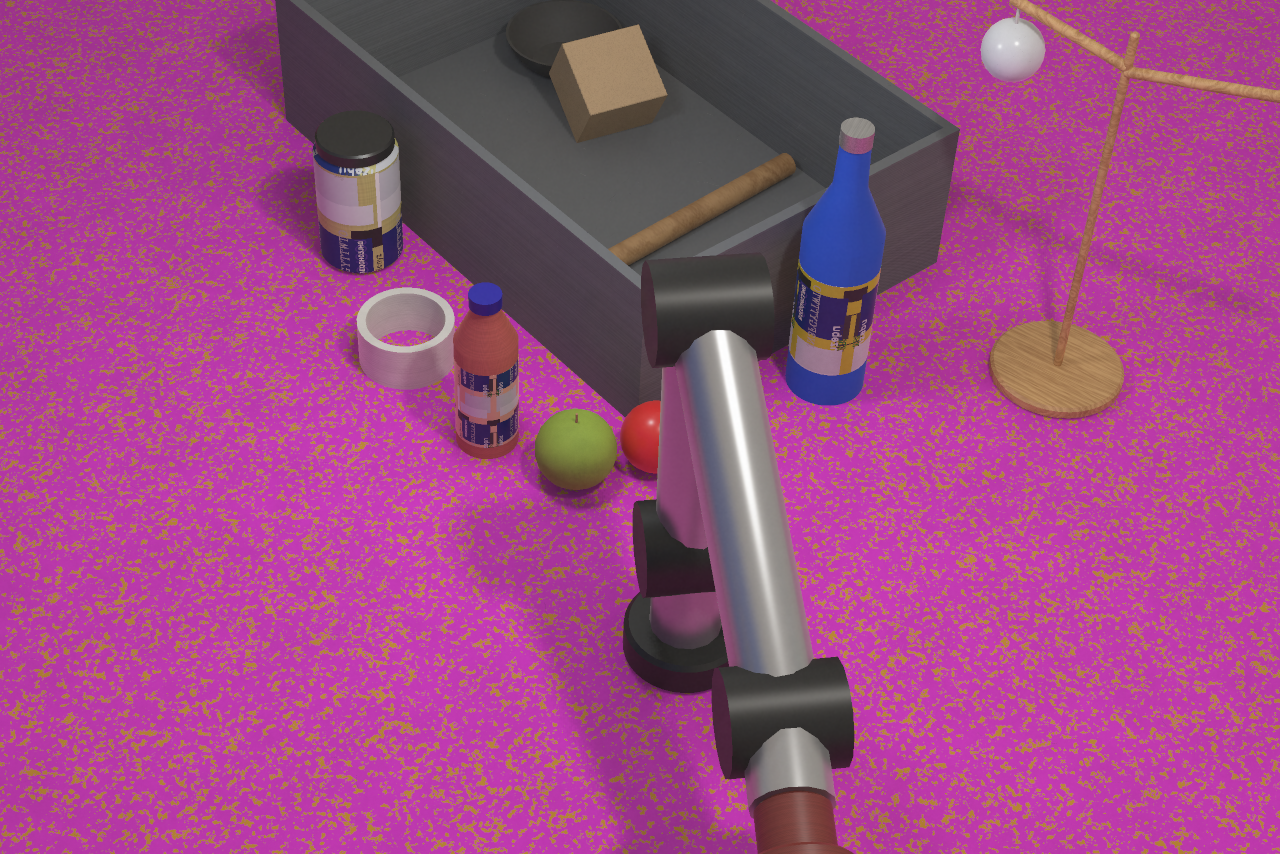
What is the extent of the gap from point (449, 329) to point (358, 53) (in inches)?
12.41

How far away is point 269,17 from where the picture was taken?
251.4 cm

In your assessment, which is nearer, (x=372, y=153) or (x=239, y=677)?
(x=239, y=677)

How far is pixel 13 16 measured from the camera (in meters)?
2.495

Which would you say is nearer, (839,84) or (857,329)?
(857,329)

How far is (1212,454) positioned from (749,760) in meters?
0.748

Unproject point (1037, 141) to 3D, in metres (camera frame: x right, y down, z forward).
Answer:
(0.437, -0.314, 2.402)

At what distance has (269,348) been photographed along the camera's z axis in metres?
2.117

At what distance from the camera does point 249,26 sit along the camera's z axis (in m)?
2.499

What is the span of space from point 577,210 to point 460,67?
0.283 metres

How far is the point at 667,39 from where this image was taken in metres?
2.434

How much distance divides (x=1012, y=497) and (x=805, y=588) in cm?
23.0

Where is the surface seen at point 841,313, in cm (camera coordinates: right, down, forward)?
(18.5, -10.4, 200.7)

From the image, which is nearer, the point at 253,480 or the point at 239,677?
the point at 239,677

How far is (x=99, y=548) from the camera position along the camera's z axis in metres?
1.925

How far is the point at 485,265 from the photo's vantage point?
2.157 m

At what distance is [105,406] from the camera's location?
6.732ft

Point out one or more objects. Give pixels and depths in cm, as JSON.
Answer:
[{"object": "box", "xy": [607, 83], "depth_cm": 231.1}]
